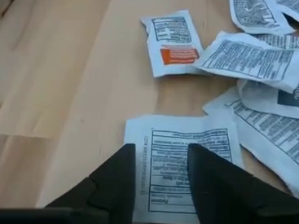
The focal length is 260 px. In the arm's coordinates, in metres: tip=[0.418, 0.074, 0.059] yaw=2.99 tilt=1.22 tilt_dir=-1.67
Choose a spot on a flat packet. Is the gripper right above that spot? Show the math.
Flat packet: pixel (164, 135)
Where the gripper would land: (163, 160)
Offset right in the image: about 0.001 m
Offset up in the image: about 0.013 m
Image right, in the arm's axes = (cos(yaw), sin(yaw)) = (cos(2.99), sin(2.99)) = (-0.989, 0.151)
Image up, in the arm's axes = (-sin(yaw), cos(yaw)) = (-0.151, -0.989)
Move = offset right * image right + offset up * image up = 0.001 * (-0.989, 0.151) + 0.013 * (-0.151, -0.989) = (-0.003, -0.013) m
Target = tip + move = (0.418, 0.074) + (-0.003, -0.013) = (0.415, 0.061) m
Distance to move = sqrt((-0.003)^2 + (-0.013)^2) = 0.013 m
Lined up (within 0.02 m)? 0.013 < 0.02, so yes
